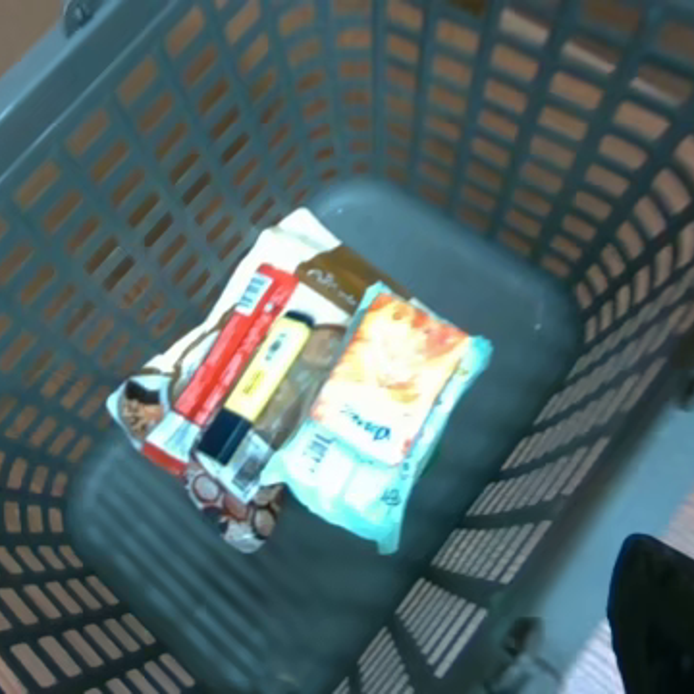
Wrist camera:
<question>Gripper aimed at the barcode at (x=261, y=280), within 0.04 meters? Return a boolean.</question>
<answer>false</answer>
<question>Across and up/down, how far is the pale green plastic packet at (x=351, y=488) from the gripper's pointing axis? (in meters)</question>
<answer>right: 0.043 meters, down: 0.135 meters</answer>
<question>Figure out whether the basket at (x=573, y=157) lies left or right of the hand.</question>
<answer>right</answer>
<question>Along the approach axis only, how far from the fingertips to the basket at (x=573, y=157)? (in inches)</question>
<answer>roughly 11.5 inches</answer>
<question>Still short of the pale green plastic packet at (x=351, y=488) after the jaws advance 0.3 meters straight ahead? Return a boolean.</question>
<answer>false</answer>
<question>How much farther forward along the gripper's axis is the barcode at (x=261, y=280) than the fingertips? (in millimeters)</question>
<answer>roughly 350 millimeters</answer>
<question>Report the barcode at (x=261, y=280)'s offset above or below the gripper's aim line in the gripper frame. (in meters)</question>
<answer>down: 0.080 meters</answer>
